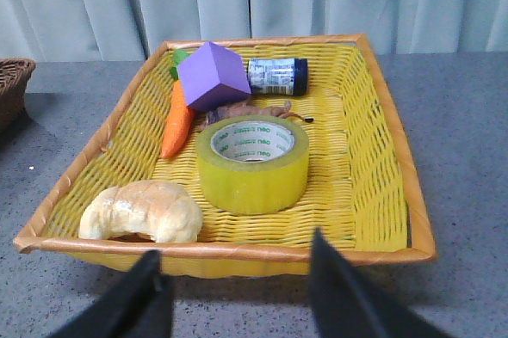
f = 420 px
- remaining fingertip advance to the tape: 0.249 meters
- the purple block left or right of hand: Left
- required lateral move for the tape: Right
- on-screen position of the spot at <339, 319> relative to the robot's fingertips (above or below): Below
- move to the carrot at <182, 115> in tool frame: Left by 0.063 meters / down by 0.056 meters / forward by 0.395 meters
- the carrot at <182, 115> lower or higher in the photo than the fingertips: Higher
